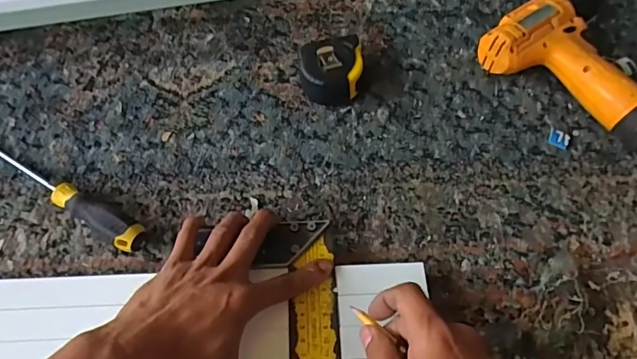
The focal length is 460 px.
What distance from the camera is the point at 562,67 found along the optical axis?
1.617 feet

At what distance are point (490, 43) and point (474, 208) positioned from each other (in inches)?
7.35

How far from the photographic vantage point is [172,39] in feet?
1.813

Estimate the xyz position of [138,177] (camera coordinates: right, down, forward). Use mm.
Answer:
(-180, -2, 462)

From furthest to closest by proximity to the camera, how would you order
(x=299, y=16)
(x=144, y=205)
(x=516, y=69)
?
(x=299, y=16) → (x=516, y=69) → (x=144, y=205)

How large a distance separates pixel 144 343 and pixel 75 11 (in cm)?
46.3

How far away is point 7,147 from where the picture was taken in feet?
1.555

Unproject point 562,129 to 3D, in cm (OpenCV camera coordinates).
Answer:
(26.0, -5.4, 49.3)

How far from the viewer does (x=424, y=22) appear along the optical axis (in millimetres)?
567

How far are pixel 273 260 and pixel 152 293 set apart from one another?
0.345 ft

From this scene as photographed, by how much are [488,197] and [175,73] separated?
1.199ft

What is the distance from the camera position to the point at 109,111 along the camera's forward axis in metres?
0.500

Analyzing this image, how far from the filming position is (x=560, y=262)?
414mm

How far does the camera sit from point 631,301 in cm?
41.3

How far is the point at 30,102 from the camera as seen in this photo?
0.505m

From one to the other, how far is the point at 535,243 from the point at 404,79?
0.222 m

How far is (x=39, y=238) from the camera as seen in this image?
1.407 feet

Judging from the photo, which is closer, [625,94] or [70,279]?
[70,279]

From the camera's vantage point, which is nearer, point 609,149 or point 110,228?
point 110,228

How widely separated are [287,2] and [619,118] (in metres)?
0.397

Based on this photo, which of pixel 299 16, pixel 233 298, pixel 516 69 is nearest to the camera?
pixel 233 298

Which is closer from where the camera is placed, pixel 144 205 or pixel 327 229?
pixel 327 229

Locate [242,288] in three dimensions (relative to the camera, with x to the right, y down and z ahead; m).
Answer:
(-0.055, 0.079, 0.333)
